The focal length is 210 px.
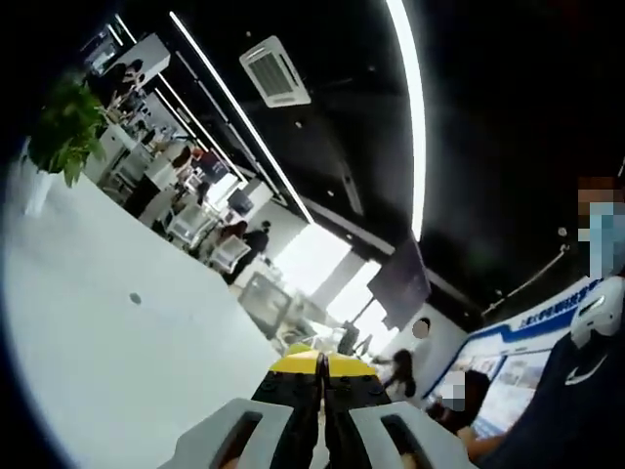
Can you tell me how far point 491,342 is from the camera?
2.166 meters

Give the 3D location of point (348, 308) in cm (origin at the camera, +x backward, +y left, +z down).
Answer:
(-476.6, -58.5, 122.9)

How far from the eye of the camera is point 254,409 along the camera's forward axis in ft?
0.169

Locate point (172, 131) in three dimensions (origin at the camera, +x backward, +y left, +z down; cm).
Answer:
(-468.9, 518.7, -428.5)

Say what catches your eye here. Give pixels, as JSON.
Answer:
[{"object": "plant", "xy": [63, 128]}, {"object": "masked person", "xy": [586, 381]}]

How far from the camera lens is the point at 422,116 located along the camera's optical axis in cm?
115.8

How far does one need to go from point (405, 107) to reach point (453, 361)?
4414 mm

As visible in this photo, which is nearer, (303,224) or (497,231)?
(497,231)

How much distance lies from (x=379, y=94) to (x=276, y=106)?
1262 mm

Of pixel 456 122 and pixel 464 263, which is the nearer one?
pixel 456 122

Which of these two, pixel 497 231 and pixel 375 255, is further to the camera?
pixel 375 255

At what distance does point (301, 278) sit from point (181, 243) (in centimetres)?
331.1

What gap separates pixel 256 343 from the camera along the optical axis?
81.6 centimetres

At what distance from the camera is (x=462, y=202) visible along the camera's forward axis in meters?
2.037

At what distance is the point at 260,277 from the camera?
154.7cm

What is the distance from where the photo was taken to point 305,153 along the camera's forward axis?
3.490 metres

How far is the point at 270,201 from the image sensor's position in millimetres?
7117

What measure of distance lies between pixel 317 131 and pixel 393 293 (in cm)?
273.6
